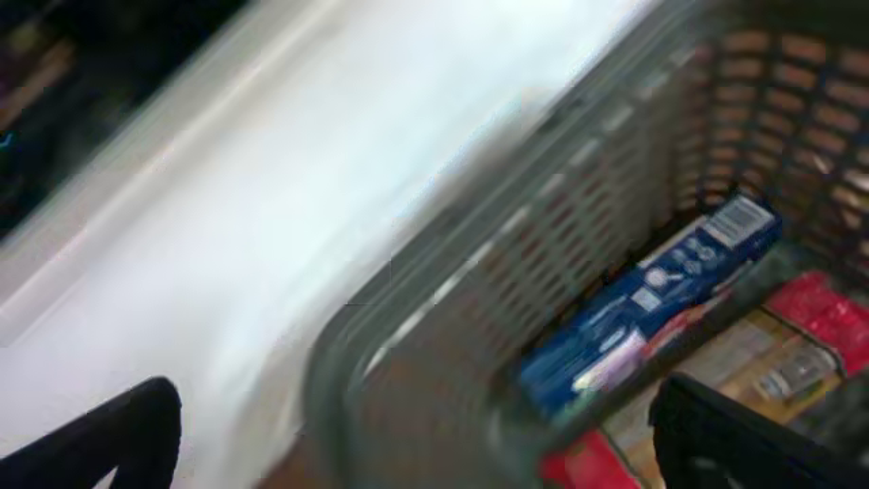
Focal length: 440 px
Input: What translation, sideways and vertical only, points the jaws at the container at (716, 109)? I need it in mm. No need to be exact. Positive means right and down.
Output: (+226, -16)
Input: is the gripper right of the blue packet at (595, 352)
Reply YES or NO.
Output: NO
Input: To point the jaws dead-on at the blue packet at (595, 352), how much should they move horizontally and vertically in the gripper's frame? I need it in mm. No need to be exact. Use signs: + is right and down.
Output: (+143, +187)
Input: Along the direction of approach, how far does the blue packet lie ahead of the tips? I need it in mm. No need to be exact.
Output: 241
